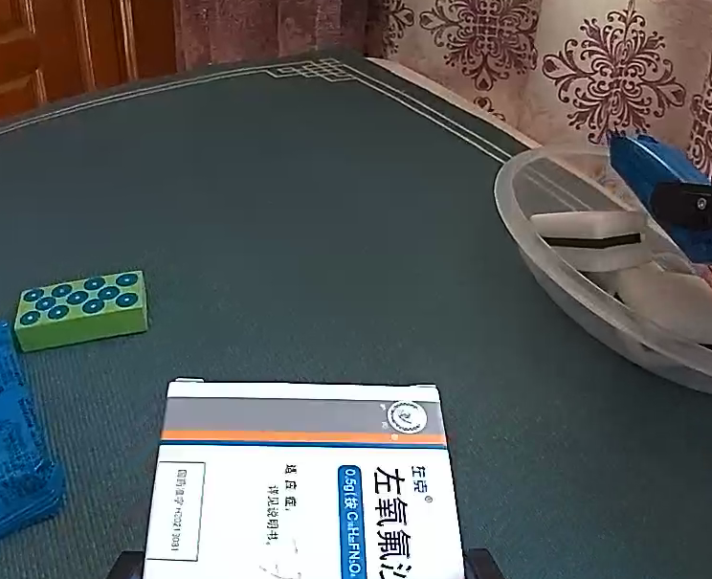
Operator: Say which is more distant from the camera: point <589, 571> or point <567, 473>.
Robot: My answer is point <567, 473>.
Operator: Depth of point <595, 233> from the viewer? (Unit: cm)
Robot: I'd estimate 26.8 centimeters.
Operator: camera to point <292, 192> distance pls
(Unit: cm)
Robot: About 36.0 centimeters from the camera.
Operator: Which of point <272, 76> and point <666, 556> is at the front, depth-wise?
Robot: Point <666, 556> is in front.
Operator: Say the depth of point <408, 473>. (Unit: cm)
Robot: 11.7 centimeters.
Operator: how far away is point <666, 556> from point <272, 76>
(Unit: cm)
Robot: I get 51.9 centimeters.
